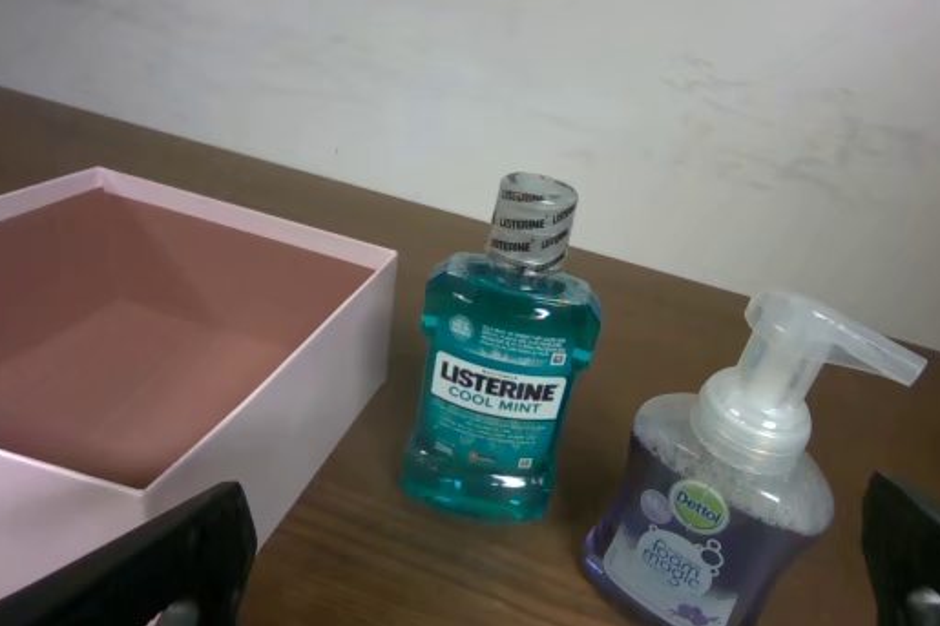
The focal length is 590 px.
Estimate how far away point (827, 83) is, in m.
0.51
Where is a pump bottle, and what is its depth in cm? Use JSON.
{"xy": [721, 508], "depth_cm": 22.0}
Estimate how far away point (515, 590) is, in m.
0.27
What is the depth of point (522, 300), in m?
0.24
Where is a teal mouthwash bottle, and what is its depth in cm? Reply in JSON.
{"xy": [511, 311], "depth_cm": 23.8}
